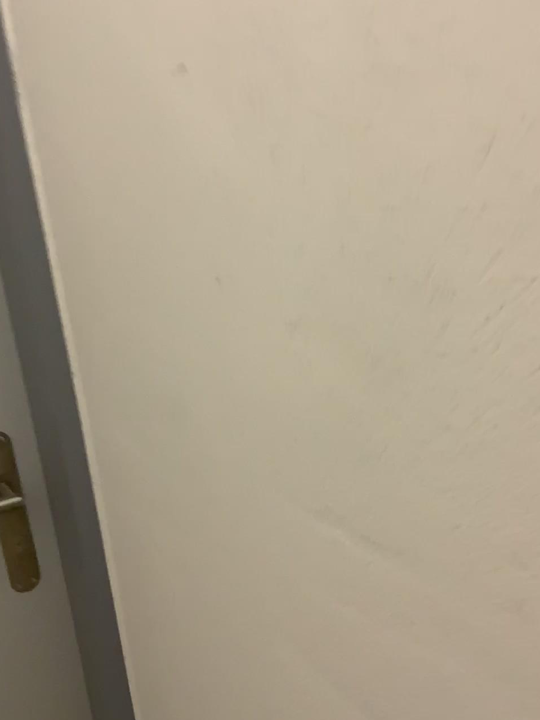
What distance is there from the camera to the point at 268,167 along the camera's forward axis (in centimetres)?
60

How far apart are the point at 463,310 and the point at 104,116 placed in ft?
1.55

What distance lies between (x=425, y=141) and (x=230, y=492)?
0.42m

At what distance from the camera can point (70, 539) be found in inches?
46.2

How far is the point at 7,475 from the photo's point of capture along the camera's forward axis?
3.94 feet

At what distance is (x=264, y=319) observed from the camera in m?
0.65

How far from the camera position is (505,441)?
0.46 meters

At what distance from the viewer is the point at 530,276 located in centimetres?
42

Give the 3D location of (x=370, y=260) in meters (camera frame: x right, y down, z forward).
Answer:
(0.06, -0.06, 0.52)

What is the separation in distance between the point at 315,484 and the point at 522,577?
0.20 metres

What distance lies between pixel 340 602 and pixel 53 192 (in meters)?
0.56

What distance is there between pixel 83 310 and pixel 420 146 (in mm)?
613

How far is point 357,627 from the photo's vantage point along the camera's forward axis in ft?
2.13

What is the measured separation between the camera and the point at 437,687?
577mm

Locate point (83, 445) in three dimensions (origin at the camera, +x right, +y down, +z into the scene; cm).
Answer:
(-23, 10, 110)

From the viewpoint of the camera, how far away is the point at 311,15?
51cm

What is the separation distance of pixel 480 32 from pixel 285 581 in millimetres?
476

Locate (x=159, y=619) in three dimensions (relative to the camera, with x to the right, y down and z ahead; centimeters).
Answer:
(-13, 30, 105)
